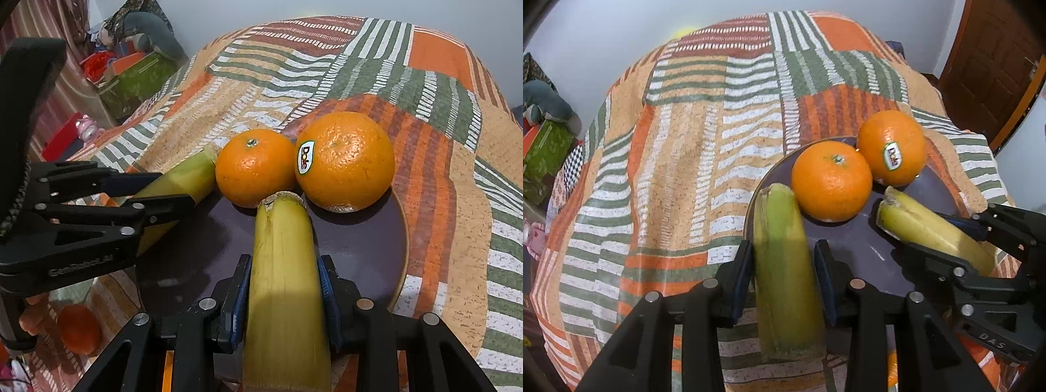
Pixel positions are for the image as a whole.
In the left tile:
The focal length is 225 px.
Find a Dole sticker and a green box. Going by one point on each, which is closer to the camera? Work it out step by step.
Dole sticker: at (306, 158), depth ≈ 12.9 cm
Green box: at (135, 81), depth ≈ 96.9 cm
Compare the depths: 12.9 < 96.9
Closer: Dole sticker
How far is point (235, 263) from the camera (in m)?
0.148
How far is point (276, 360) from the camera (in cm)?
6.5
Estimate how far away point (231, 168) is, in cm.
15.1
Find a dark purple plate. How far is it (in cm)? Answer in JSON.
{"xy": [362, 243], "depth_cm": 13.3}
